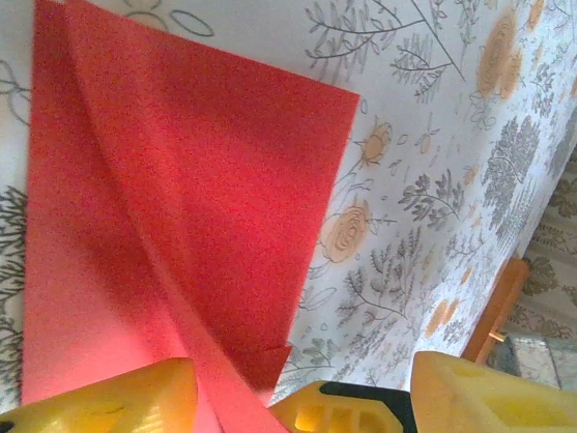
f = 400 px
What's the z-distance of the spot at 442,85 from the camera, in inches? 7.4 inches
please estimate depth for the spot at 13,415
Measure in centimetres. 6.7 centimetres
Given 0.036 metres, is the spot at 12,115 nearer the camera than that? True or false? False
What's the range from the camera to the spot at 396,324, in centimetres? 27.1 centimetres
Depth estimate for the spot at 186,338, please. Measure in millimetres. 115 millimetres
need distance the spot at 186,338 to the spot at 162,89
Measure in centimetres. 6.8 centimetres
